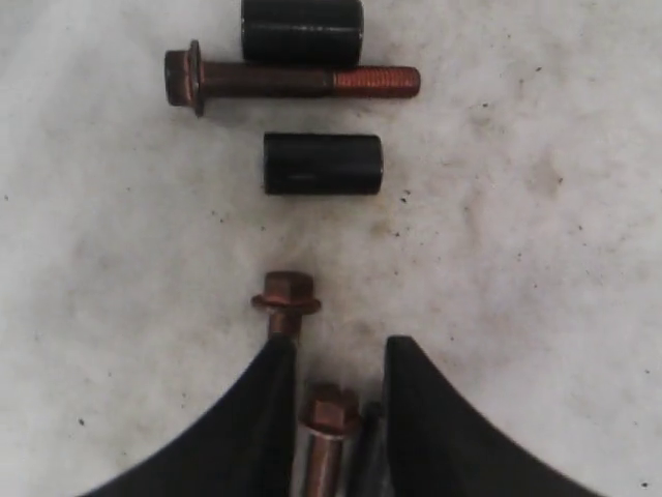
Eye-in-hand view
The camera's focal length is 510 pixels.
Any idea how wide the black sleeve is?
1.7 cm.
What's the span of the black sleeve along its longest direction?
3.3 cm.
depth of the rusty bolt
14.6 cm.
